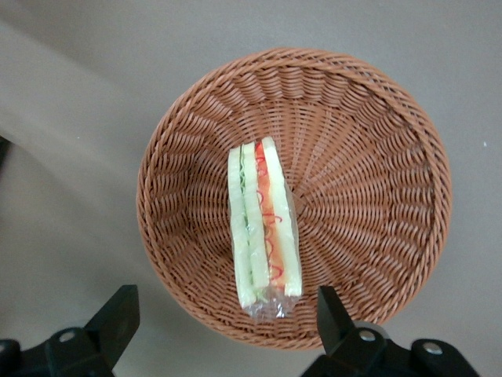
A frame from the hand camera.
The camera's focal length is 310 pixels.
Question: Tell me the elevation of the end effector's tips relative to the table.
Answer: 0.183 m.

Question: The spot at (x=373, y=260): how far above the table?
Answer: 0.019 m.

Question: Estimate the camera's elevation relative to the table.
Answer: 0.329 m.

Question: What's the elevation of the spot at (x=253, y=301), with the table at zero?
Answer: 0.131 m.

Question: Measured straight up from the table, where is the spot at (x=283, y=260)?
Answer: 0.114 m.

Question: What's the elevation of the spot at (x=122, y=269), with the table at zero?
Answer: 0.000 m.

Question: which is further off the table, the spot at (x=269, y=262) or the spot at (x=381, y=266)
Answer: The spot at (x=269, y=262).

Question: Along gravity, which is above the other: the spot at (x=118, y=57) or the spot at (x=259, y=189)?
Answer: The spot at (x=259, y=189).

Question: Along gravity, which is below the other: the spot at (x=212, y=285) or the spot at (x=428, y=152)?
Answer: The spot at (x=212, y=285).

